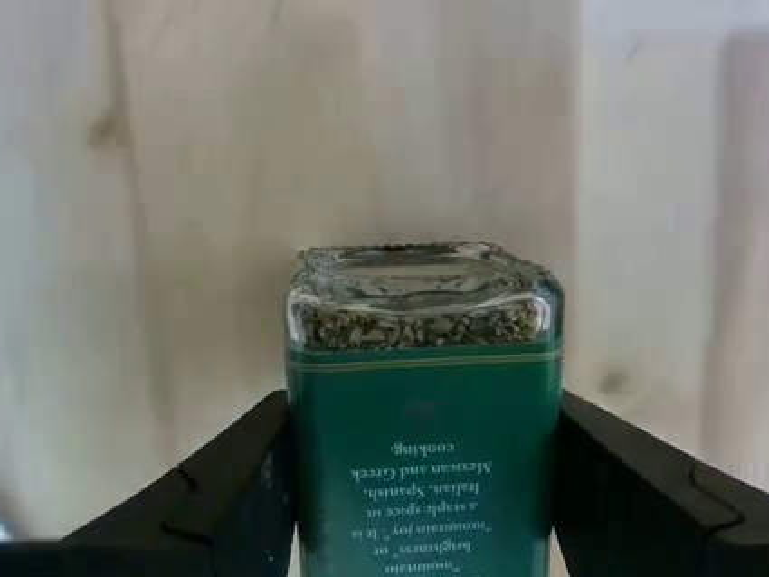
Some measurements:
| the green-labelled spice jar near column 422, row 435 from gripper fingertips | 2.4 centimetres |
